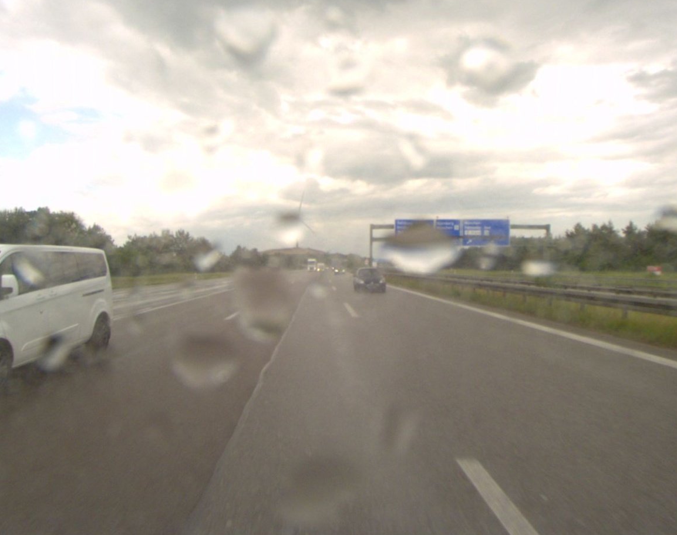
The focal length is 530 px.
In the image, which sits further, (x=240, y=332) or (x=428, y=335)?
(x=240, y=332)

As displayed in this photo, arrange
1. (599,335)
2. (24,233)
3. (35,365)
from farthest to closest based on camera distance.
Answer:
(24,233) > (599,335) > (35,365)

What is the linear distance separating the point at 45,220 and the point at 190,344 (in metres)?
47.7

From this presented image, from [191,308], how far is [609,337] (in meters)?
15.5

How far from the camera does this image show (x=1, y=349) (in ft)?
21.4

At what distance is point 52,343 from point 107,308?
216 cm

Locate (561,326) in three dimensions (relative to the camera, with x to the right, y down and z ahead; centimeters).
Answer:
(539, 145, 1345)

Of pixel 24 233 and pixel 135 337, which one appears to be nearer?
pixel 135 337

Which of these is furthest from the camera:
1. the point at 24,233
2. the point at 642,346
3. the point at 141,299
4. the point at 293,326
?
the point at 24,233

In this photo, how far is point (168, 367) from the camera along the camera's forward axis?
8.76 meters

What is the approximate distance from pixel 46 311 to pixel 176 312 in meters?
12.3

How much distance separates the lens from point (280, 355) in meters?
9.93

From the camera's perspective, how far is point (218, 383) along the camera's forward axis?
25.0ft

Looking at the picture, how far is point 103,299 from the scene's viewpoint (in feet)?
32.6

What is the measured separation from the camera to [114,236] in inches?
2656

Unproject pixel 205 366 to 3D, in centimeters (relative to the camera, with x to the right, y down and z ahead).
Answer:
(-233, 169, 896)

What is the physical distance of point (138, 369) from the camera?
28.6ft

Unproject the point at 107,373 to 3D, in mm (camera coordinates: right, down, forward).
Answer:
(-3820, 1740, 8511)

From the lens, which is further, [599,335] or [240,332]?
[240,332]

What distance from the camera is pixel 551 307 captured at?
52.9 ft

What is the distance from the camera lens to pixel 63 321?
26.8ft

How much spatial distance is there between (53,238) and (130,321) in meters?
40.8

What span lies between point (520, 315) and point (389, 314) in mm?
3904
